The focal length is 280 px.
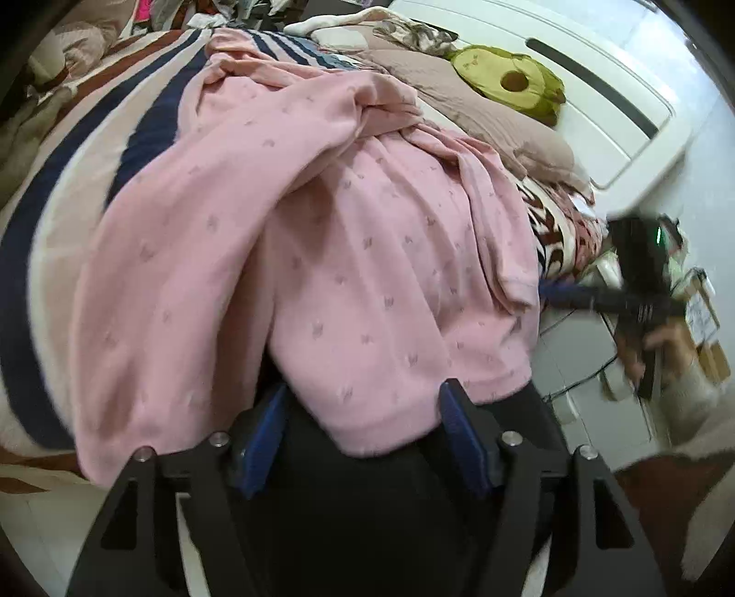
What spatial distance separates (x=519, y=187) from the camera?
0.327 metres

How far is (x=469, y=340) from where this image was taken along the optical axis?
0.572 ft

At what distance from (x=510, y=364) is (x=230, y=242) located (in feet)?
0.595

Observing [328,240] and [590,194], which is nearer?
[328,240]

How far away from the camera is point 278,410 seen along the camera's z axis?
9.6 centimetres

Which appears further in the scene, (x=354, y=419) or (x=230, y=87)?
(x=230, y=87)

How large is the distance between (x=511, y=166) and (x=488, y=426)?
411mm

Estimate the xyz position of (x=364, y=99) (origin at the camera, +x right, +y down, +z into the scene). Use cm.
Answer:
(0.0, -13.9, 14.7)

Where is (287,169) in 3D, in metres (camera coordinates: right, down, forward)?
(-0.028, -0.051, 0.090)

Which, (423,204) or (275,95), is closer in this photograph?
(275,95)

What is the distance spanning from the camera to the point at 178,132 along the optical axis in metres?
0.116

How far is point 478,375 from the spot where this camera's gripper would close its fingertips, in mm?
83

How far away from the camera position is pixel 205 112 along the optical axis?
0.132m

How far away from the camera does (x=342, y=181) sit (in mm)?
127

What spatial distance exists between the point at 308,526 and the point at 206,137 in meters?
0.162

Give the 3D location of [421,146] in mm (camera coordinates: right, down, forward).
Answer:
(49, -143, 212)

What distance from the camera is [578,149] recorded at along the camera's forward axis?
0.525 m

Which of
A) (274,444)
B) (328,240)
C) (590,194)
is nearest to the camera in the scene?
(274,444)

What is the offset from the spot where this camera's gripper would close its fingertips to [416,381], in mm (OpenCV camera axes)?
(23, -4, -12)

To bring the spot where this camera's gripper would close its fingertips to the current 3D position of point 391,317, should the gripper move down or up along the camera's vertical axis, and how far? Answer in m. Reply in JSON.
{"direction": "up", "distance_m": 0.032}

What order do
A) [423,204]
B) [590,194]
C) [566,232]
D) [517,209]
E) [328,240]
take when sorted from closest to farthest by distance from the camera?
[328,240] < [423,204] < [517,209] < [566,232] < [590,194]

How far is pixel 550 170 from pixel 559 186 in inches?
3.15

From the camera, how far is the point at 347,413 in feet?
0.346

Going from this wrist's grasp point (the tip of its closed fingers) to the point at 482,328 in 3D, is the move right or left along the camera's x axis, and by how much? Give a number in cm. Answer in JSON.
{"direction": "right", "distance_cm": 8.0}

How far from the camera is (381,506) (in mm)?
103

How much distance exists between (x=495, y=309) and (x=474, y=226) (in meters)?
0.064
